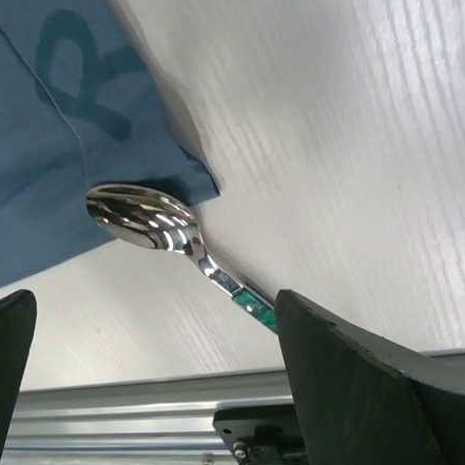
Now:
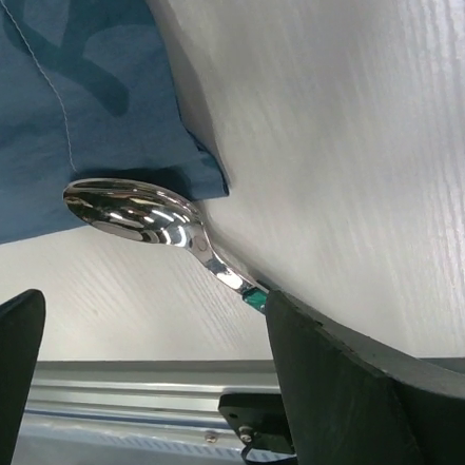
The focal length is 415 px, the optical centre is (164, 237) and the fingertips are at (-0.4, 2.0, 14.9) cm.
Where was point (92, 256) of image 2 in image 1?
[98, 277]
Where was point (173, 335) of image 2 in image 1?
[169, 350]
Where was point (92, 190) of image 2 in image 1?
[110, 195]
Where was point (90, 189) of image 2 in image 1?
[108, 194]
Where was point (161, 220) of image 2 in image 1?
[164, 225]
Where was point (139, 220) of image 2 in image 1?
[146, 225]
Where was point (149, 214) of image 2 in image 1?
[154, 219]
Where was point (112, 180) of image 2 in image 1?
[125, 186]
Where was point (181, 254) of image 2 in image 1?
[179, 260]
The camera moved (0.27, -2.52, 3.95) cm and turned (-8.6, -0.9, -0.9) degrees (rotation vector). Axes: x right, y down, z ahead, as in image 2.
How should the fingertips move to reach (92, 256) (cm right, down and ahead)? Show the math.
In image 1: (98, 277)
Lens distortion: small
Corrected for the turn = (98, 277) rotated by (8.6, 0.9, 0.9) degrees = (105, 214)
Shift in y = 214 − 256 = -42 px
Pixels from centre = 214 − 237 = -23 px
Depth = (focal length × move down − pixels from centre × move ahead) ÷ shift = (415 × (-2.52) − (-23) × 3.95) ÷ (-42) = (-1045.8 − (-90.85)) ÷ (-42) = -954.95 ÷ (-42) = 22.7 cm
Right of the camera = (x − centre x) × depth ÷ focal length = (92 − 164) × 22.7 ÷ 415 = -3.9 cm
Down from the camera = (y − centre y) × depth ÷ focal length = (256 − 237) × 22.7 ÷ 415 = 1.0 cm
Offset = (right, down, depth) − fingertips = (-3.9, 1.0, 22.7) − (-0.4, 2.0, 14.9) = (-3.5, -1.0, 7.8) cm
If I closed now, would that point be between the fingertips? no
